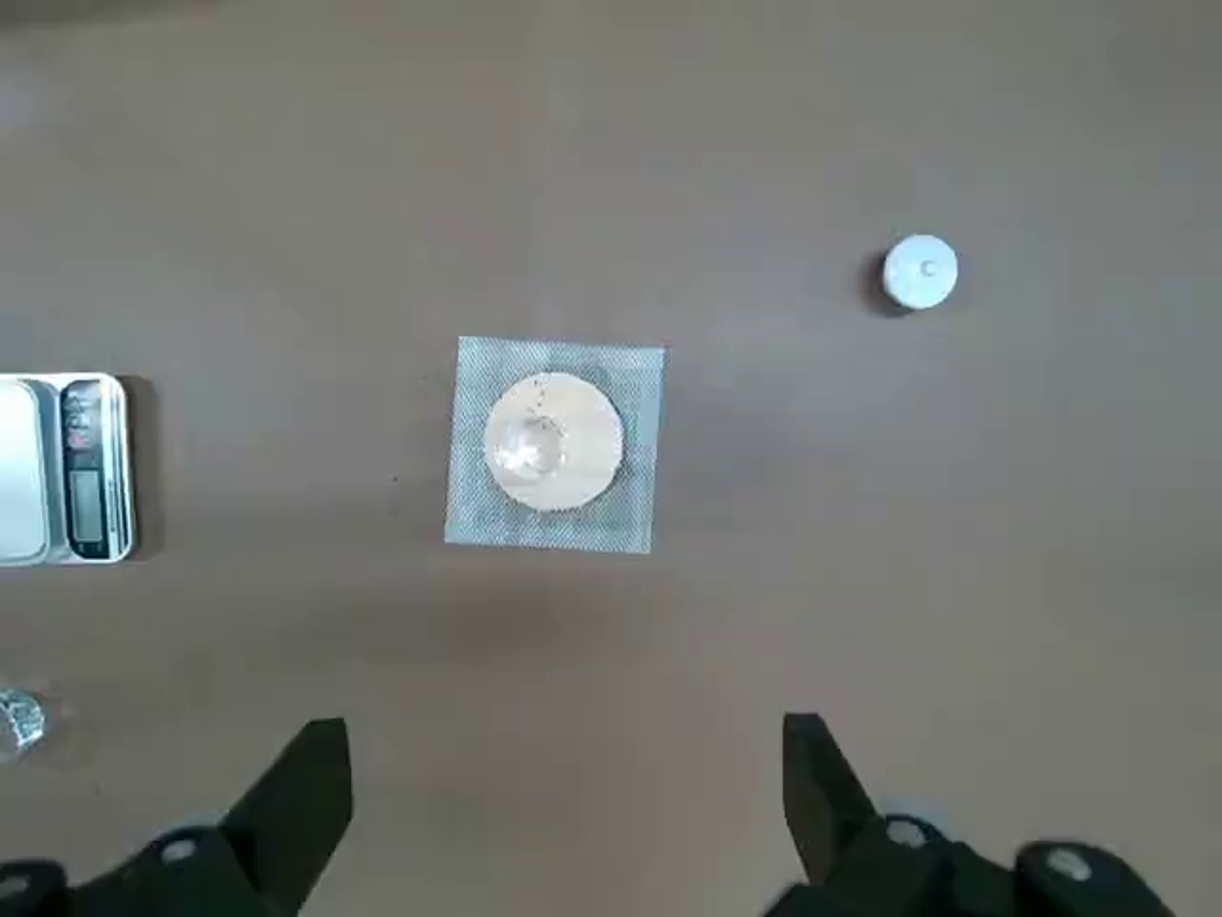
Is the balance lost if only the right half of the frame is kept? yes
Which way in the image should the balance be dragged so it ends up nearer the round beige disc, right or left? right
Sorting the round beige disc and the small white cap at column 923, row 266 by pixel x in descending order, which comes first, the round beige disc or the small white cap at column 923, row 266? the small white cap
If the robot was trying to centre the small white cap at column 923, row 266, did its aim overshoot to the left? yes
